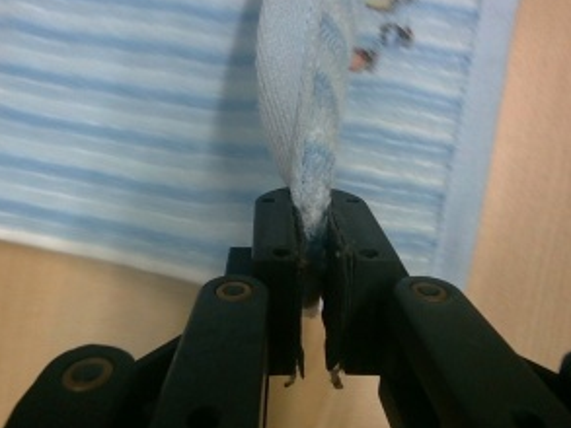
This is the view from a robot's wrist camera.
Distance (point column 203, row 318, the towel at column 96, row 125) (cm) = 13.9
depth reading for point column 351, row 360 (cm) = 8.2
the towel at column 96, row 125 z distance from camera (cm) = 17.6
depth of point column 256, row 179 (cm) = 17.0
